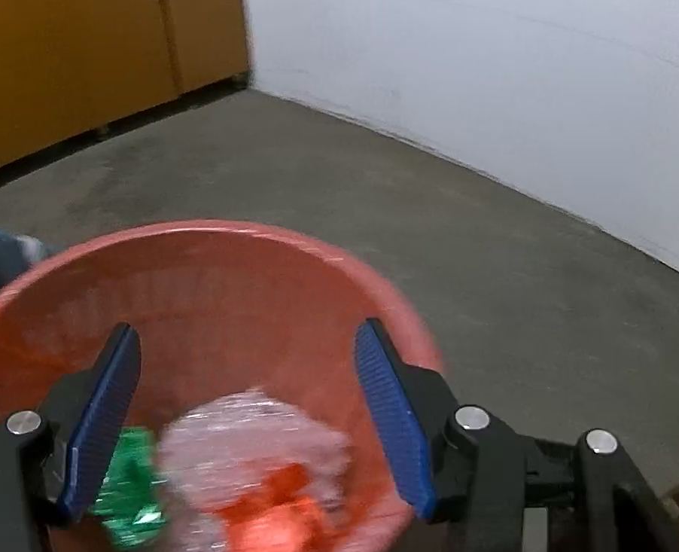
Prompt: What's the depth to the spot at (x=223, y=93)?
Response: Roughly 6.2 feet.

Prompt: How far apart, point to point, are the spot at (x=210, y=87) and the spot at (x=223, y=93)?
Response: About 0.2 feet, straight-line.

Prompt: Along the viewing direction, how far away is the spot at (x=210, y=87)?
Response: The depth is 6.2 feet.

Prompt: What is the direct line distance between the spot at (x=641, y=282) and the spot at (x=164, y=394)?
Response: Just about 3.5 feet.

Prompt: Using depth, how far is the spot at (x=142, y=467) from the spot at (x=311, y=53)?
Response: I'd say 5.2 feet.

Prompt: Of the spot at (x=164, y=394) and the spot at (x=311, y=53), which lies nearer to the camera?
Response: The spot at (x=164, y=394) is nearer.

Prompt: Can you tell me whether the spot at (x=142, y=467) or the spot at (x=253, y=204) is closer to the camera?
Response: The nearer one is the spot at (x=142, y=467).

